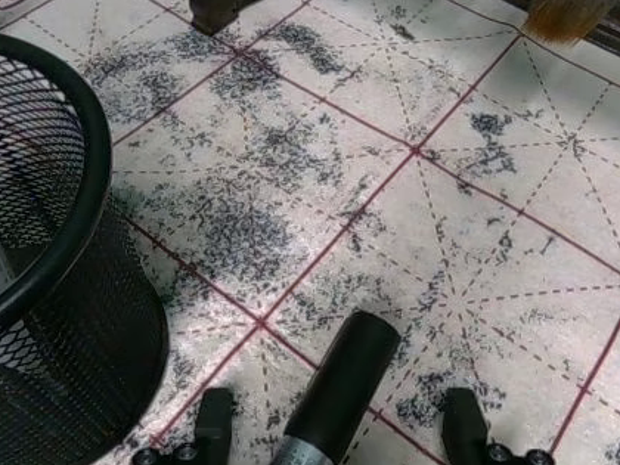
Operator: I need to know: is the spot at pixel (x=436, y=152) over 200 mm from the camera?
(a) No
(b) Yes
Robot: b
Operator: Compare the spot at pixel (x=481, y=335) with the spot at pixel (x=27, y=117): which one is closer to the camera?
(a) the spot at pixel (x=27, y=117)
(b) the spot at pixel (x=481, y=335)
Robot: a
Operator: How far does the camera sit from the spot at pixel (x=211, y=239)?
(a) 461 mm
(b) 219 mm
Robot: b
Operator: From the camera's point of view, is the spot at pixel (x=15, y=393) more than 69 mm away?
(a) No
(b) Yes
Robot: b
Operator: Is the spot at pixel (x=546, y=366) less than 280 mm away from where the picture was taken?
(a) Yes
(b) No
Robot: a
